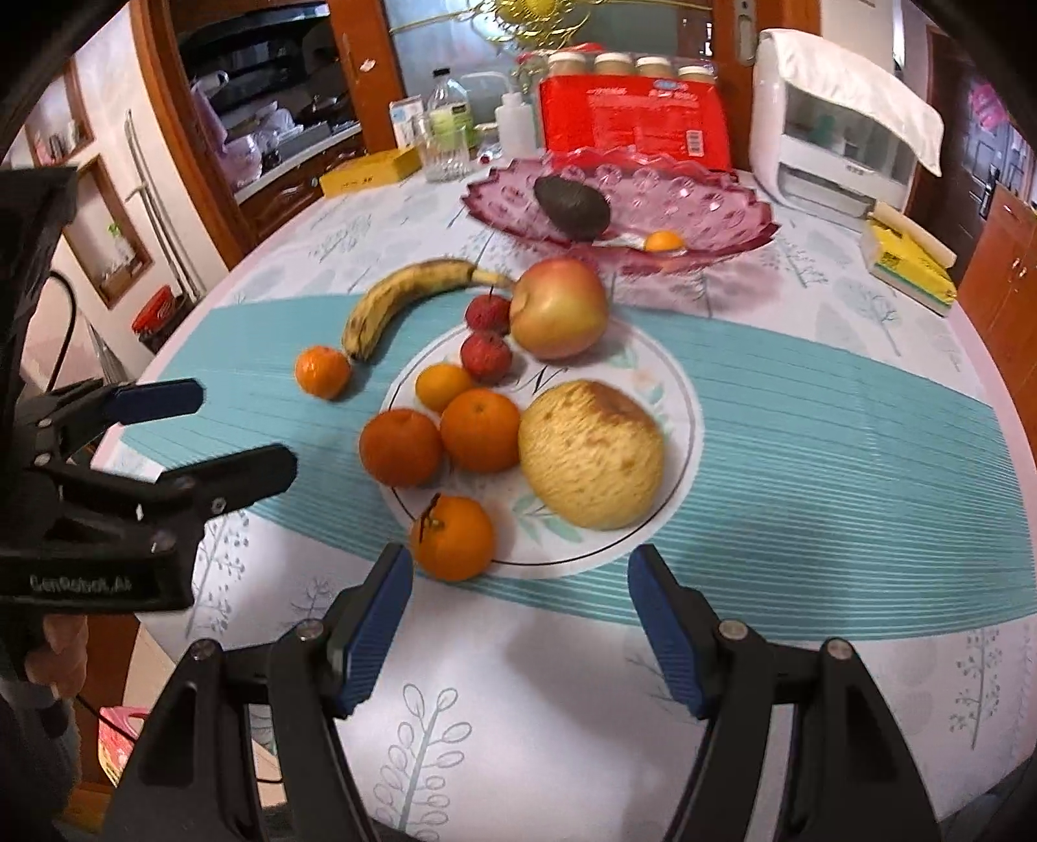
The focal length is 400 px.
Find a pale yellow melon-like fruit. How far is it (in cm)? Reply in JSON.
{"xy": [592, 451], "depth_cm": 15.2}
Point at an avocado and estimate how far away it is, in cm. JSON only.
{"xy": [574, 206], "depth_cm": 30.4}
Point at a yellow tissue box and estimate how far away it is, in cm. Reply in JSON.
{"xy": [383, 168], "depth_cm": 53.6}
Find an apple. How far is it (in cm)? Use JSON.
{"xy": [559, 302], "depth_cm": 21.5}
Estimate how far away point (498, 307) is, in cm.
26.2
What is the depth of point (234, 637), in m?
0.172
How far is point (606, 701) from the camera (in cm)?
14.6
